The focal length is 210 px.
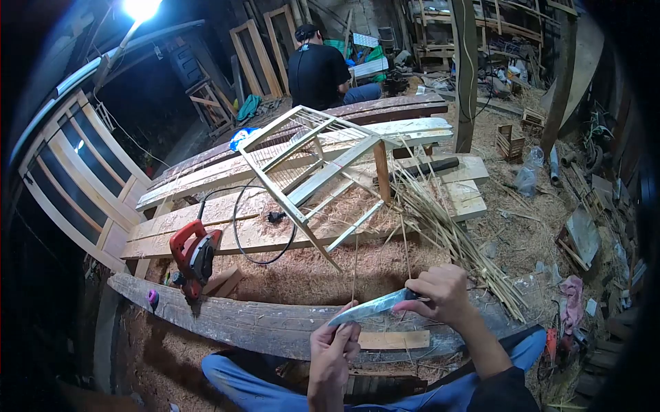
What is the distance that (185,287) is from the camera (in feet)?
1.658

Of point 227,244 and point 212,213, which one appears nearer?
point 227,244

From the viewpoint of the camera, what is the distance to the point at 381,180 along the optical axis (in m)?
0.476

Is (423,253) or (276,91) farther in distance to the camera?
(276,91)

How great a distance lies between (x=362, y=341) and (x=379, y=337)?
0.033m

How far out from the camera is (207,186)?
924mm

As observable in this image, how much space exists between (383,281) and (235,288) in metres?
0.721

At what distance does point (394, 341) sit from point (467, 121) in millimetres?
1168

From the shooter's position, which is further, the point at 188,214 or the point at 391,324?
the point at 188,214

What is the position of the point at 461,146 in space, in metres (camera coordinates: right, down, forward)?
(0.776, -0.376, 1.048)

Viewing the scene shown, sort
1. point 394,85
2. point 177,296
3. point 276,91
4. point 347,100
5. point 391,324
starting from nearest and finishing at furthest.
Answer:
point 391,324 < point 177,296 < point 347,100 < point 394,85 < point 276,91

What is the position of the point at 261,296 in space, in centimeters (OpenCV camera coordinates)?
(-32.3, 40.8, 88.7)

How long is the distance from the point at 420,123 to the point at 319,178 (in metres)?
0.574

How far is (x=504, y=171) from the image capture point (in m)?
1.087

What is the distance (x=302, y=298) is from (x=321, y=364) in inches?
26.00

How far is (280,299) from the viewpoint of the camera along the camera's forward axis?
864 mm

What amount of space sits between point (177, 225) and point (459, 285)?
1.031m

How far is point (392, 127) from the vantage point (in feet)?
2.437

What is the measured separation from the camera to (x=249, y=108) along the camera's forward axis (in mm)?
2575

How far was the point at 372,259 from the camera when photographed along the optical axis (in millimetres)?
925

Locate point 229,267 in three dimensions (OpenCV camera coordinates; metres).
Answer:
(-0.558, 0.322, 1.038)

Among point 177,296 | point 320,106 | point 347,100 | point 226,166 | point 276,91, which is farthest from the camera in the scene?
point 276,91

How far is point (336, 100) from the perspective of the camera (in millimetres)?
1317
